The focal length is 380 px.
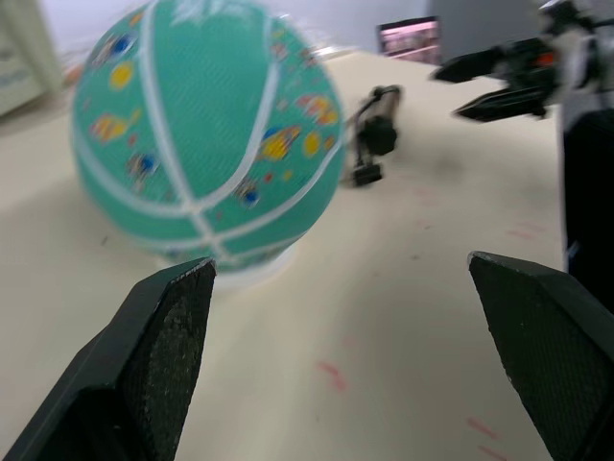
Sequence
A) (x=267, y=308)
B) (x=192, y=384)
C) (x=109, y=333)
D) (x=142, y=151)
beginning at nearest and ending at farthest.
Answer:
(x=109, y=333)
(x=192, y=384)
(x=142, y=151)
(x=267, y=308)

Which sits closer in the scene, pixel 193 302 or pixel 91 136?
pixel 193 302

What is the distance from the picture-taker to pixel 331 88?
21.4 cm

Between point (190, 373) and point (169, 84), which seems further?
point (169, 84)

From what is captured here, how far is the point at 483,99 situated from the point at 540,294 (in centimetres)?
32.9

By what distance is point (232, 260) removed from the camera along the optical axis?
0.212 meters

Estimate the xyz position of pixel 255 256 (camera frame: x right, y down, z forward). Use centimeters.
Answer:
(-3.0, 1.6, 22.1)

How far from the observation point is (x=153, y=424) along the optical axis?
0.204 feet

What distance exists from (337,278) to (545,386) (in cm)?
21.1

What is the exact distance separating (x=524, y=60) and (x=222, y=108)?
0.984 ft

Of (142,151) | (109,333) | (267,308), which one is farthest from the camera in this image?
(267,308)

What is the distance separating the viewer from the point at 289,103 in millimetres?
187

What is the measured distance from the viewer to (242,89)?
0.183 metres

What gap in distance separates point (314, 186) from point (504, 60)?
268 mm

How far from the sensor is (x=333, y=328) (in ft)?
0.799

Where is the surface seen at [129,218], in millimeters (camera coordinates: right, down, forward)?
(-86, -5, 183)

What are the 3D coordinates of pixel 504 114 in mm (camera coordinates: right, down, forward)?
(181, -105, 344)

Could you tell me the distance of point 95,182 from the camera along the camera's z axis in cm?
17.9

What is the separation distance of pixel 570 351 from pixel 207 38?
0.630ft

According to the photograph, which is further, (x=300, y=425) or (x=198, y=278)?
(x=300, y=425)

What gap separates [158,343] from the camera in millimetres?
65

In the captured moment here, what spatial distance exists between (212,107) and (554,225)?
0.343 metres

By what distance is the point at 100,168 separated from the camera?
173 mm
